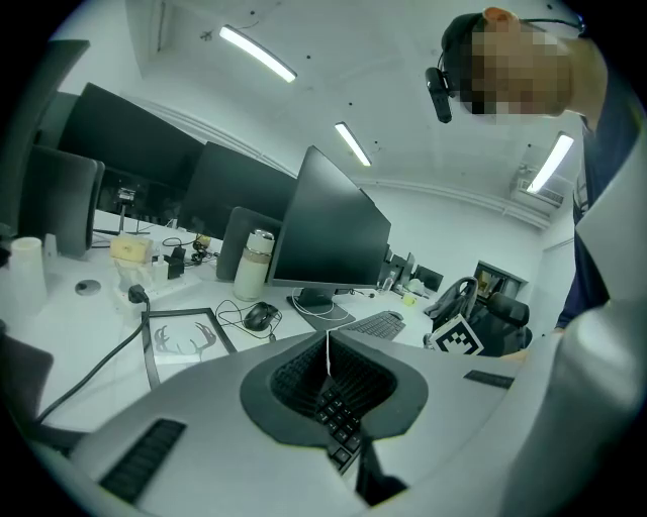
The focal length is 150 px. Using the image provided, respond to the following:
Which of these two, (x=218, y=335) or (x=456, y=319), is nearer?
(x=456, y=319)

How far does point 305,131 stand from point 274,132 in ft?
2.72

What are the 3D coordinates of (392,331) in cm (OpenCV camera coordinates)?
(27.1, 29.7, 54.1)

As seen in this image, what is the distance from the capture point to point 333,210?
0.38 m

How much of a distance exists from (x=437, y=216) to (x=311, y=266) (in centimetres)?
370.8

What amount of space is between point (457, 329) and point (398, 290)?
1.55m

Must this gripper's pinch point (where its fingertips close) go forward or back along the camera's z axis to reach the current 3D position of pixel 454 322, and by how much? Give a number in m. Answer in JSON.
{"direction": "forward", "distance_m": 0.071}

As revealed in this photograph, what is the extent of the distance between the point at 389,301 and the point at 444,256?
265.1cm

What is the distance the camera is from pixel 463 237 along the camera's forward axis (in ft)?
8.29

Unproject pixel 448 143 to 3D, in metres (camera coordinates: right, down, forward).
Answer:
(2.263, -2.073, 1.937)

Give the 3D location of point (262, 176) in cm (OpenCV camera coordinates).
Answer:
(-26.1, -34.2, 57.5)

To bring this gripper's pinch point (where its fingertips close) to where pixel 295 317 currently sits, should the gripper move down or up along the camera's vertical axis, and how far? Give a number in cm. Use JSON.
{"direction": "down", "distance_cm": 13.0}

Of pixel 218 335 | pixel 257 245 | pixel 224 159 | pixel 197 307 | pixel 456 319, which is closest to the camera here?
pixel 456 319

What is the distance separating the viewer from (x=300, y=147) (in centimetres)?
312.3

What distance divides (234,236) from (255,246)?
0.10 m

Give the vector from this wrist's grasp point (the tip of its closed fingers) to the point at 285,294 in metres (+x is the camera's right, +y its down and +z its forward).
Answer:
(-0.156, 0.090, 0.454)

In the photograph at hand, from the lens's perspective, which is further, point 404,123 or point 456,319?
point 404,123

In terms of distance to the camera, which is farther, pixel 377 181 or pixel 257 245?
pixel 377 181

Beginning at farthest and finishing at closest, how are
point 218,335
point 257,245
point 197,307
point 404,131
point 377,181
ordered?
1. point 377,181
2. point 404,131
3. point 257,245
4. point 197,307
5. point 218,335

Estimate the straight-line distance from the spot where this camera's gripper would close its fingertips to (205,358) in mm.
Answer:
241

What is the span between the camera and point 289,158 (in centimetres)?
303.6

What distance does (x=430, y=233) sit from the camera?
294.6cm

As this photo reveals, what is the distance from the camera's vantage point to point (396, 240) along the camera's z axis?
3352 mm

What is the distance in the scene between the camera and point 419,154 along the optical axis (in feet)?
8.55

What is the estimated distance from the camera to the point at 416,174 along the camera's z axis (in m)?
3.16

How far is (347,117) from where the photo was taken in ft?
7.76

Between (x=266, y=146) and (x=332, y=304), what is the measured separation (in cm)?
337.2
